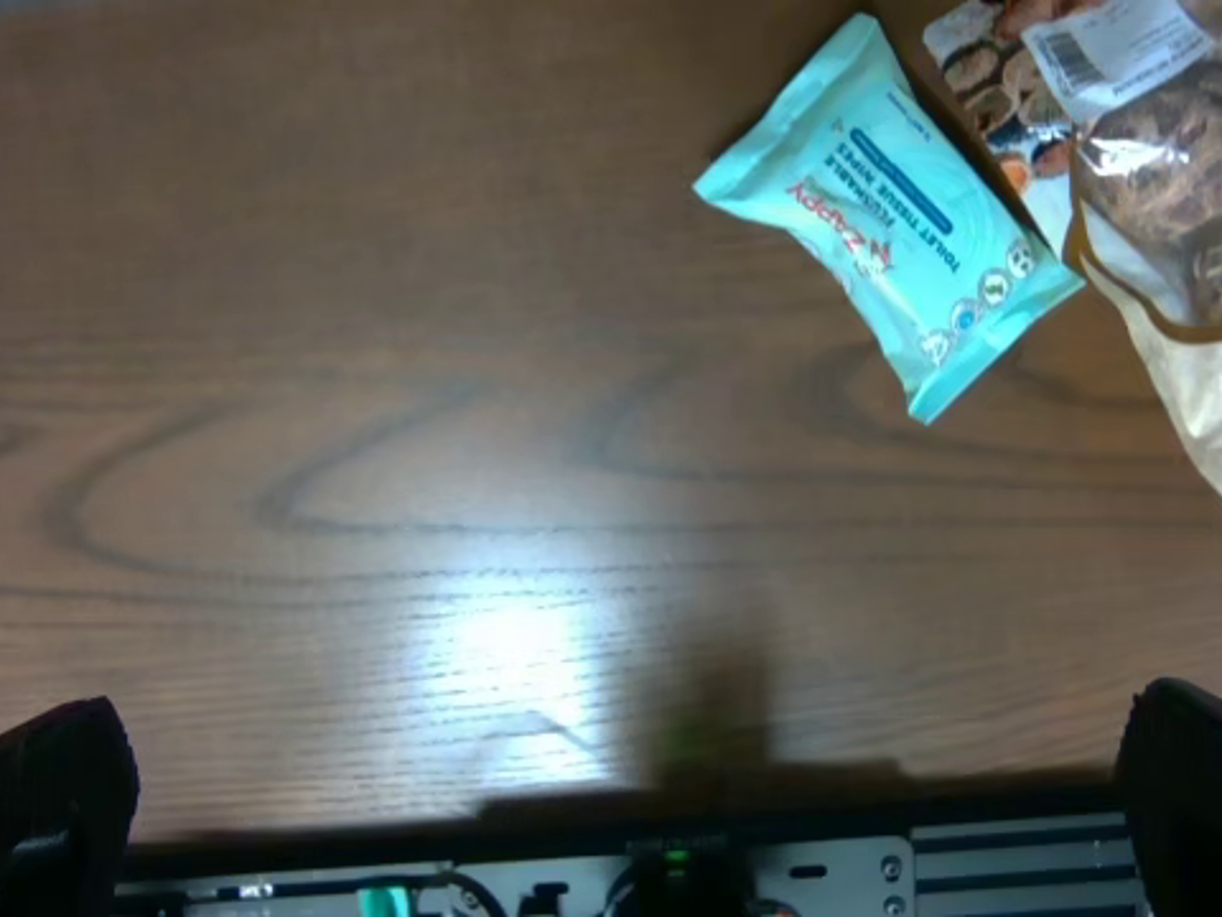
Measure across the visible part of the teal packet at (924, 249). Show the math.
Real span ≈ 12.4 cm
Edge pixels: (777, 98), (1014, 340)
Span in the image = sqrt((1014 - 777)^2 + (340 - 98)^2) = 339 px
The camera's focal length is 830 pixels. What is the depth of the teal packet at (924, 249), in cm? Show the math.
Depth = focal length * real span / span in the image = 830 * 12.4 / 339 = 30.4 cm
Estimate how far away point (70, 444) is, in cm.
35.1
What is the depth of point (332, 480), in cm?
35.1
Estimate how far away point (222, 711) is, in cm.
37.4
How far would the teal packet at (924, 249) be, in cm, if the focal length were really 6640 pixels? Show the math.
Depth = focal length * real span / span in the image = 6640 * 12.4 / 339 = 242.9 cm
